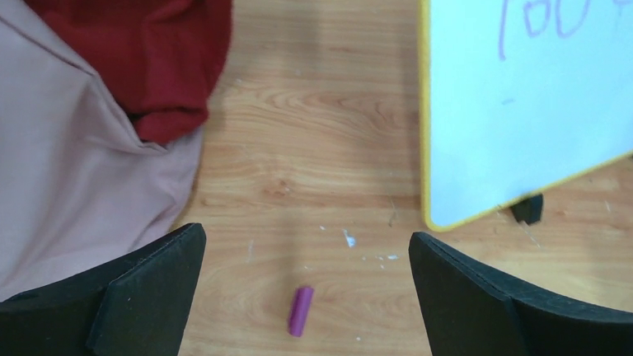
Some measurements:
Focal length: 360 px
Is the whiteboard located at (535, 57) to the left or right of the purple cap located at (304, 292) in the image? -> right
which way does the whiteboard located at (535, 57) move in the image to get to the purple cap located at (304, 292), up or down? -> down
